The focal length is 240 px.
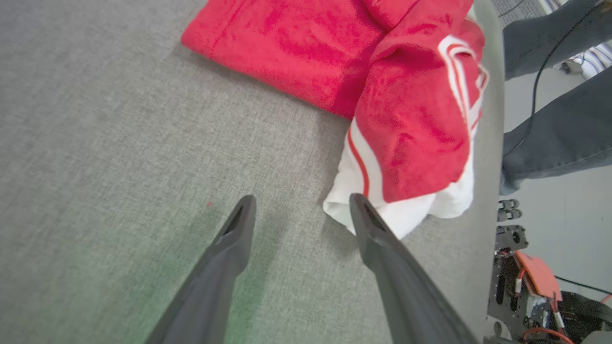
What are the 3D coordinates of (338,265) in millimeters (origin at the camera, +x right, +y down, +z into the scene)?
(20, 60, 141)

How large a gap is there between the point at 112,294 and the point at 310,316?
0.320 feet

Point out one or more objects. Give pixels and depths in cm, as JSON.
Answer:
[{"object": "garment", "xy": [406, 119], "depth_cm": 12.6}]

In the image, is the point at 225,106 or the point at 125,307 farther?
the point at 225,106

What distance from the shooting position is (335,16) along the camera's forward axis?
17.2 cm

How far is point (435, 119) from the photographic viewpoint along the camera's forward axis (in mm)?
124

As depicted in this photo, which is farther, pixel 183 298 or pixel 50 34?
pixel 50 34

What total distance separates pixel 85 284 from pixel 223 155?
8.6cm

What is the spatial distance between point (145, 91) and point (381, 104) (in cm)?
13.4

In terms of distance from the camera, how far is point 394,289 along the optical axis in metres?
0.065

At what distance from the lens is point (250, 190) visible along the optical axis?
0.134 meters

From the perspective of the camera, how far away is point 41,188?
10.6 centimetres

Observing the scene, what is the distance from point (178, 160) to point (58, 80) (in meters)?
0.079

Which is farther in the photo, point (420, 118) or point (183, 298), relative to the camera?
point (420, 118)

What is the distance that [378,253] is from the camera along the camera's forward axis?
0.245 ft

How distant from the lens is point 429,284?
61 millimetres

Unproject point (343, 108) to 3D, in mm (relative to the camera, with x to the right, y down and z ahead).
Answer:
(26, -39, 161)

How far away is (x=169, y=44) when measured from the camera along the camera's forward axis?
143 millimetres
